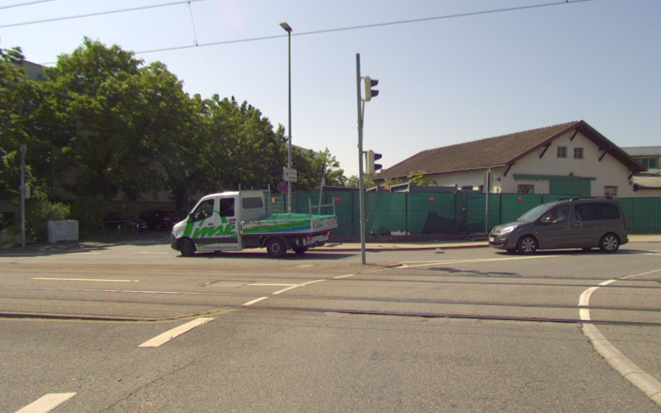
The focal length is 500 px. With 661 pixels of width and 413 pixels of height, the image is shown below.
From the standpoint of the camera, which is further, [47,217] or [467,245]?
[47,217]

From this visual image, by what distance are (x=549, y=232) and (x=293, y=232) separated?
8301 millimetres

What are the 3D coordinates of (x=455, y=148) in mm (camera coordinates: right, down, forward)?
(12123, -5487, 48350)

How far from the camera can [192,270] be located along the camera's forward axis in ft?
44.2

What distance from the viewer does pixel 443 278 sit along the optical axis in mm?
10848

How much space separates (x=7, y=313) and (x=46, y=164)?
27.4 m

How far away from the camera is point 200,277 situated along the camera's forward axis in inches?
476

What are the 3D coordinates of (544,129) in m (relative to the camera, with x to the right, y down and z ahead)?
(16.66, -5.81, 38.46)

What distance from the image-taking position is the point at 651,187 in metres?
43.7

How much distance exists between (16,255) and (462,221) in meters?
19.7

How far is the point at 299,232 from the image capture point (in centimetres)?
1651

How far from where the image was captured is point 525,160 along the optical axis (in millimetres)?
34585

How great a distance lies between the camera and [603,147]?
121 feet

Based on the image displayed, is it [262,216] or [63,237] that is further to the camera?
[63,237]

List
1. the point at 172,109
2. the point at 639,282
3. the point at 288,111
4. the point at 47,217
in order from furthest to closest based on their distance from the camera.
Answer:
the point at 172,109 > the point at 47,217 > the point at 288,111 > the point at 639,282

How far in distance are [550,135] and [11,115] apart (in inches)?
1343

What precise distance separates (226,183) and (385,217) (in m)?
26.4

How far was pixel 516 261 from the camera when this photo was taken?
14.3 metres

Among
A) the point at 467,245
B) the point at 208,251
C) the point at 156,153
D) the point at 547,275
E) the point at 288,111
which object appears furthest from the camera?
the point at 156,153

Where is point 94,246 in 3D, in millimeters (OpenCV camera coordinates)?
(-12109, 1994, 26616)

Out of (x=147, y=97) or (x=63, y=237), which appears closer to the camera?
(x=63, y=237)

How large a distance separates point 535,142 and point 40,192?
31342 millimetres

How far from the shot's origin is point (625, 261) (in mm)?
13650
